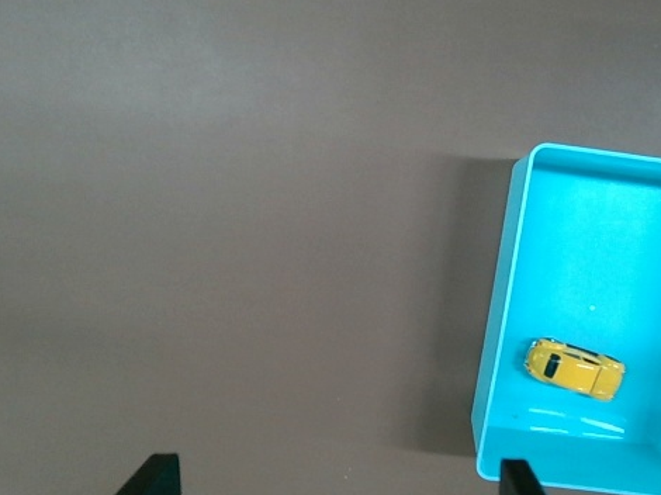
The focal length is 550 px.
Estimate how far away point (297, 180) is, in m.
0.582
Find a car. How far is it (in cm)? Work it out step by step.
Pixel: (573, 370)
Edges: (528, 354), (621, 383)
Size in pixels = √((621 - 528)² + (383 - 354)²) = 97 px
Physical size ≈ 10.4 cm
Distance = focal length · physical size / size in pixels = 550 · 10.4 / 97 = 59.0 cm
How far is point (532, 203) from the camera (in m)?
0.582
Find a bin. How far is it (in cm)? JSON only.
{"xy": [497, 341], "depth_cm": 50.2}
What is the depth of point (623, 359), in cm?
61.0
